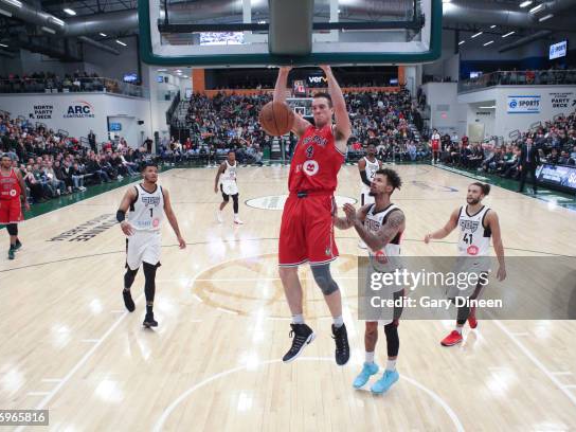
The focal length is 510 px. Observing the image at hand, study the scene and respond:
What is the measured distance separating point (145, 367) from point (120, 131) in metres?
25.7

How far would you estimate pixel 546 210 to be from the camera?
1280 centimetres

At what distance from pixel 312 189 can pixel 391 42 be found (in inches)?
55.9

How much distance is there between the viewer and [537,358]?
488 centimetres

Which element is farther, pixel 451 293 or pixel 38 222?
pixel 38 222

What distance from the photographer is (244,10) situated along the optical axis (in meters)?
4.08

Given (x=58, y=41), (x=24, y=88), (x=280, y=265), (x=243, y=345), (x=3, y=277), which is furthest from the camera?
(x=58, y=41)

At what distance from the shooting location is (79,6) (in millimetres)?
27785

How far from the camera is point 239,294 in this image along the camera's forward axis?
22.6 feet

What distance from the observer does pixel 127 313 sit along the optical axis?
6286 mm

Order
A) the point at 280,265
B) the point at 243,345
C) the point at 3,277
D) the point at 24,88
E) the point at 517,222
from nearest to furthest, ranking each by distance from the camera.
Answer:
the point at 280,265 → the point at 243,345 → the point at 3,277 → the point at 517,222 → the point at 24,88

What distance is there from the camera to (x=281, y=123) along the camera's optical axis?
3.40 metres

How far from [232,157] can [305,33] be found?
7.49 m

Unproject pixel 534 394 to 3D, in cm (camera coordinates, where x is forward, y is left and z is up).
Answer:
(423, -208, -151)

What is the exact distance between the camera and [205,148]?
2786 cm

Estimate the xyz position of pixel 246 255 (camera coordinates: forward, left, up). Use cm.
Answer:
(886, 73, -69)

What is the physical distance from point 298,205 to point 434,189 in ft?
47.6

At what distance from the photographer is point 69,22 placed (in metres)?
25.1

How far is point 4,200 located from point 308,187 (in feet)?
24.1

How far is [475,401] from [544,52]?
37.3 meters

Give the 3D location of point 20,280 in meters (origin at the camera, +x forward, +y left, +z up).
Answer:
(7.78, 4.06, -0.97)

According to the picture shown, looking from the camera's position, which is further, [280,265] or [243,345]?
[243,345]

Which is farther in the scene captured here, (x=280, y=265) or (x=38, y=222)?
(x=38, y=222)
